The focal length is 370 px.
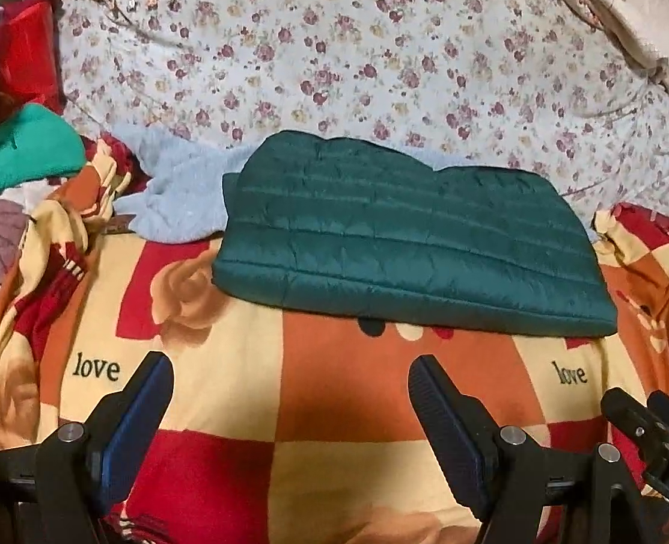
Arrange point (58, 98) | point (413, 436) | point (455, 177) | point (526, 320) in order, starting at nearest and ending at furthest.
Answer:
point (413, 436) < point (526, 320) < point (455, 177) < point (58, 98)

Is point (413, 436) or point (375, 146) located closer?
point (413, 436)

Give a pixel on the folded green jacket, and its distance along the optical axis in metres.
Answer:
(414, 241), 0.341 metres

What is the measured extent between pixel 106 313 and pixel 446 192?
389 mm

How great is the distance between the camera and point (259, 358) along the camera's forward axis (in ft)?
1.021

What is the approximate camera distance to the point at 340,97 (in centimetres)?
57.6

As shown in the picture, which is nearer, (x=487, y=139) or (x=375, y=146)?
(x=375, y=146)

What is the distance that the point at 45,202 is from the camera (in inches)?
12.62

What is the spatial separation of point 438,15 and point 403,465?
68.6 centimetres

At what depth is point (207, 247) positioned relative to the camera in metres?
0.425

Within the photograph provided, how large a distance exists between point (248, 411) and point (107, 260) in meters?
0.269

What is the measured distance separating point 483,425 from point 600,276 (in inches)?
16.86

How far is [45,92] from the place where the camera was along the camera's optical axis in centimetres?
47.4

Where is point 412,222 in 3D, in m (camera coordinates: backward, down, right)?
(-0.355, -0.048, 0.076)

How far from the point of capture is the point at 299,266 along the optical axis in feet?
1.058

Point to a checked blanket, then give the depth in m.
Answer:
[342,416], 0.290 m

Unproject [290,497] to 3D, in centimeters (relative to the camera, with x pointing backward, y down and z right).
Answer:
(-24.1, 17.0, -2.9)

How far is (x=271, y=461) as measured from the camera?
254 millimetres

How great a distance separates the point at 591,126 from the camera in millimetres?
637
